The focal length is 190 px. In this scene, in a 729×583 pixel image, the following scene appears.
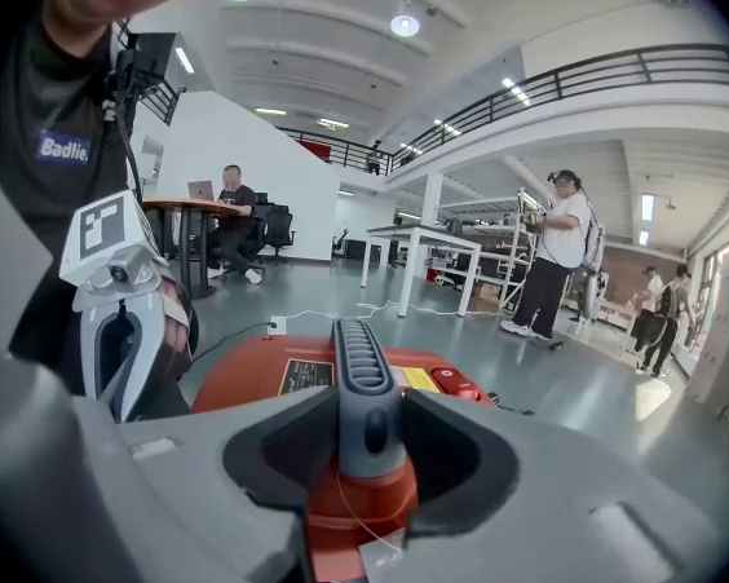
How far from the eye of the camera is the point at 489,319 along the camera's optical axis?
171.1 cm

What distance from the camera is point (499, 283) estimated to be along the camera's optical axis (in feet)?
7.453

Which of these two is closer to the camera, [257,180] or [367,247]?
[367,247]

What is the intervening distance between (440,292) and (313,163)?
133.08 inches

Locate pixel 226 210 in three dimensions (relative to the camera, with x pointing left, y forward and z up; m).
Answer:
(1.079, 1.291, 0.631)

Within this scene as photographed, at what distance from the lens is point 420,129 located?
5345 millimetres

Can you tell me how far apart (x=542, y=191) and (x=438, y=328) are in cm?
389.1

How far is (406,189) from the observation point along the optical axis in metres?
5.180

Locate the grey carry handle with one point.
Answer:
(361, 385)

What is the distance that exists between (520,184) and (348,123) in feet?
19.819

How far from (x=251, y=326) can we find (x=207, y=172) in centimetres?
338.1

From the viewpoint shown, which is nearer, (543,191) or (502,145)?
(502,145)

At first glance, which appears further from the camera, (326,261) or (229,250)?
(326,261)

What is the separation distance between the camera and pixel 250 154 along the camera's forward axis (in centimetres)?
283.9

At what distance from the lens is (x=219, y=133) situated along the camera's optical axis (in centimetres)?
238.7

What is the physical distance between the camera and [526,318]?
147.9cm

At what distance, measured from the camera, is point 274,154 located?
120.08 inches

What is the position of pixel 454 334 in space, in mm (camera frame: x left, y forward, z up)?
(-635, 1289, -305)
